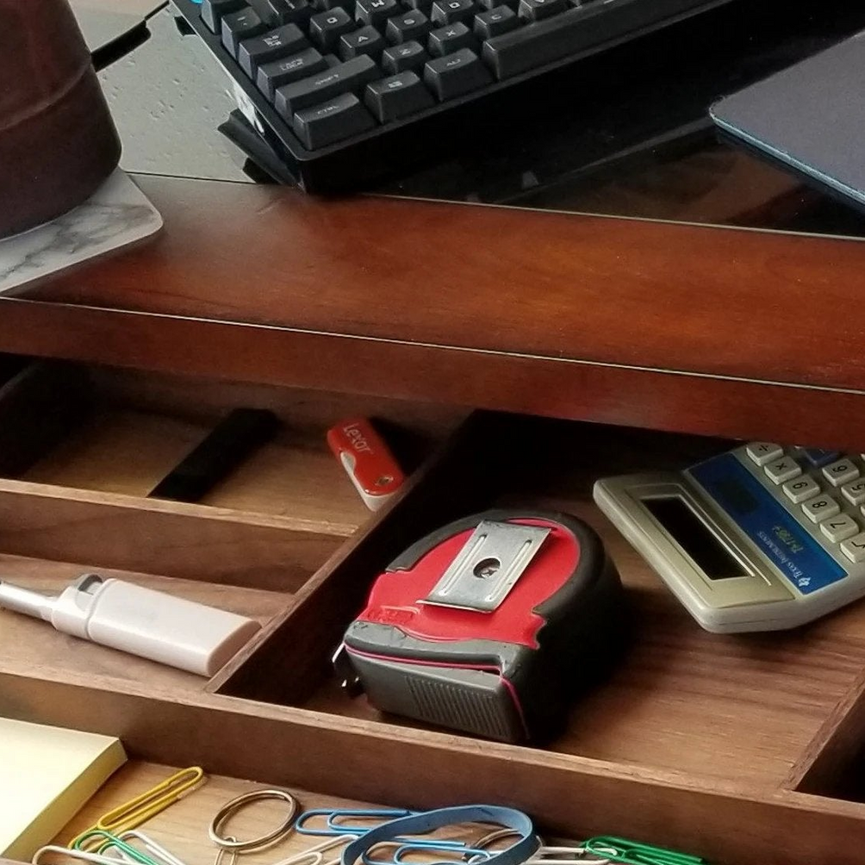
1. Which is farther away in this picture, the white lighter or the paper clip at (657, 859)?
Looks like the white lighter.
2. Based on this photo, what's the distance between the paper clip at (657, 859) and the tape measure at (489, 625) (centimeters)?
Just about 10.0cm.
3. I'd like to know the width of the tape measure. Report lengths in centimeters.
Close to 7.7cm.
